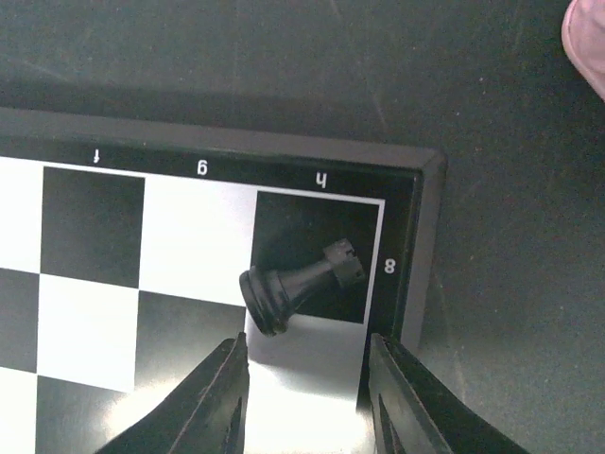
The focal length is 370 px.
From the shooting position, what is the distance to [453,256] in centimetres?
10.6

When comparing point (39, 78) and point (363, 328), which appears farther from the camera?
point (39, 78)

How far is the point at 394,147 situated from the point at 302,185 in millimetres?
25

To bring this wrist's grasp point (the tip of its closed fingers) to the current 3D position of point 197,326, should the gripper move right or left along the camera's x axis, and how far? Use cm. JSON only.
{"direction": "left", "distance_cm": 3.1}

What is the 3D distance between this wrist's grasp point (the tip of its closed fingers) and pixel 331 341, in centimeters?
0.7

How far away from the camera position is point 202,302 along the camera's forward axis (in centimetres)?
10.2

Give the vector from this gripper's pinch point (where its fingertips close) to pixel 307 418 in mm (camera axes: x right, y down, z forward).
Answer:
(0, 19, 6)

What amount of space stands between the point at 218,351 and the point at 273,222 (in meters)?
0.034

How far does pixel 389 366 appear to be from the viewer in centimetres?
7.5

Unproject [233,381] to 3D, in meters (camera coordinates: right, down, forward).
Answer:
(-0.014, 0.032, 0.078)

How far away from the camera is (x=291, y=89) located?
4.25 inches

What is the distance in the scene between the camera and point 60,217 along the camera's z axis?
10.5 cm

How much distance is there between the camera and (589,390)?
4.14 inches

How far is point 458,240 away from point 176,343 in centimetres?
8.5

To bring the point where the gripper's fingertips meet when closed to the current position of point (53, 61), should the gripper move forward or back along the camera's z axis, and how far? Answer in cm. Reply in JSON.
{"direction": "forward", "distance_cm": 2.1}

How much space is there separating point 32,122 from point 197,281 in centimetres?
6.5

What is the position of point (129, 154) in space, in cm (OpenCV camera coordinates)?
(-4.6, -2.0, 10.0)

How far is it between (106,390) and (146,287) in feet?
0.115

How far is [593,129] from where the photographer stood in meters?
0.098

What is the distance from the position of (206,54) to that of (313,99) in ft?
0.116

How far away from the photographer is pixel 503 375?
108 mm

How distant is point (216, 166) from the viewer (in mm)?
97

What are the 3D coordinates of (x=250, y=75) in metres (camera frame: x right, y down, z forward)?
(-0.014, -0.045, 0.109)
